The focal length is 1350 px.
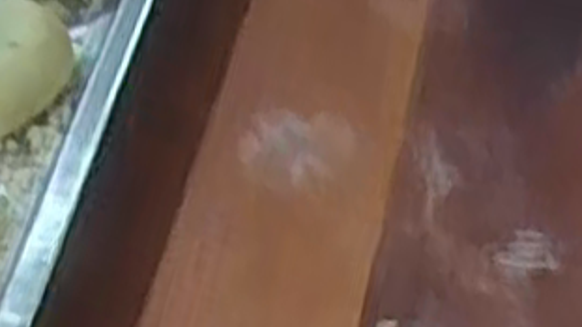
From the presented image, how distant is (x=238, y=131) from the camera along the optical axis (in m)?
0.52

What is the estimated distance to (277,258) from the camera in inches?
18.95

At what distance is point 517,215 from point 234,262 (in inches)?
4.05

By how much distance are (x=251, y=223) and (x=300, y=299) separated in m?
0.04

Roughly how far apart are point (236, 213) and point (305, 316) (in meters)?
0.05

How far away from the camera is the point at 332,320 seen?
18.29 inches

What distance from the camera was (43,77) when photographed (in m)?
0.51

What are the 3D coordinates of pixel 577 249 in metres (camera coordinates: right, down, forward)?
(0.101, 0.031, 0.469)

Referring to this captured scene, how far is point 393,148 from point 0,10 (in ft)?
0.51

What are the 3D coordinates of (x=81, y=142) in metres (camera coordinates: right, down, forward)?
(-0.069, -0.007, 0.454)

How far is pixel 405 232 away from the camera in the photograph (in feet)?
1.58

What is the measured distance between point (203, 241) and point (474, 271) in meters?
0.10

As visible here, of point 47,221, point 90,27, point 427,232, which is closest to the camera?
point 47,221

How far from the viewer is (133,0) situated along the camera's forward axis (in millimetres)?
482

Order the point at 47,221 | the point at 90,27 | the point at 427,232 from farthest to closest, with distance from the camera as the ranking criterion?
the point at 90,27 > the point at 427,232 > the point at 47,221

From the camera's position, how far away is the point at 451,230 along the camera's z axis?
1.576 feet

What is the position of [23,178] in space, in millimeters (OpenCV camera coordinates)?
(-96, 5, 499)

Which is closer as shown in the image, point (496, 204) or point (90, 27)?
point (496, 204)

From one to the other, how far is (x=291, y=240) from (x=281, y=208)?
0.01 metres

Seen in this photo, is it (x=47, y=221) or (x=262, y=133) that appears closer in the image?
(x=47, y=221)

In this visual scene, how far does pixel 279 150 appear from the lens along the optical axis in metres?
0.51

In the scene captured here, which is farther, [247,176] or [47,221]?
[247,176]

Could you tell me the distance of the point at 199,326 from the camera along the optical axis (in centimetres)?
47.1
